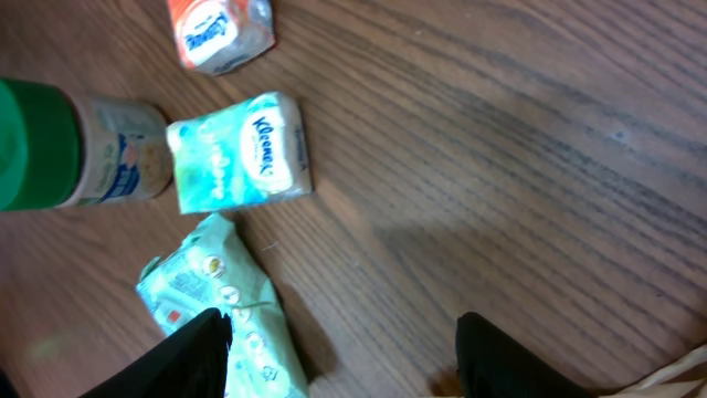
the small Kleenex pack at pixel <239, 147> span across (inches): 2.0
